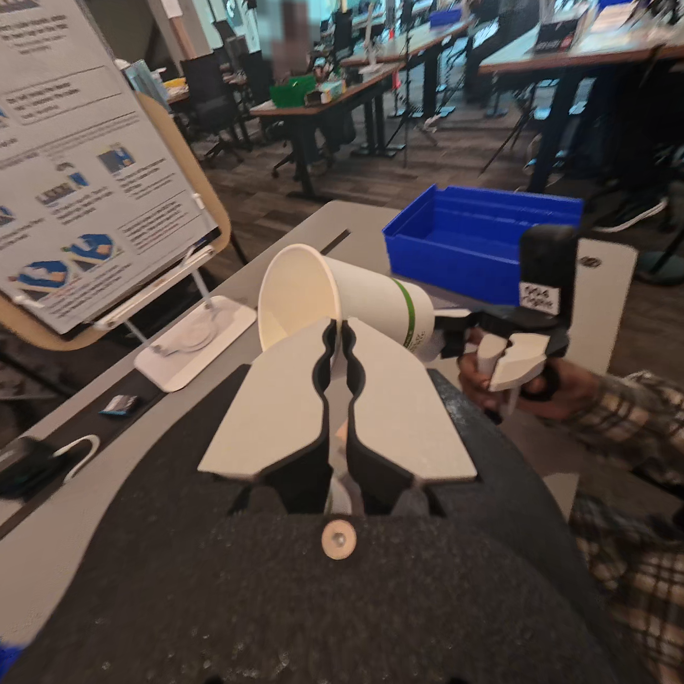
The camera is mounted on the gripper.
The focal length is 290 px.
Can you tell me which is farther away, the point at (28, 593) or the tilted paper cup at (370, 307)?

The point at (28, 593)

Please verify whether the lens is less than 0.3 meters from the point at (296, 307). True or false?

True

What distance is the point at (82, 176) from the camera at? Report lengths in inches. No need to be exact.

~14 inches

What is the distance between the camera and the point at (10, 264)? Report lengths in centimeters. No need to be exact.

~34 centimeters

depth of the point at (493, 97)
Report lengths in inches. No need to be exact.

~141 inches

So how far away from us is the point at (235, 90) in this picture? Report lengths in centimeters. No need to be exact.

~391 centimeters

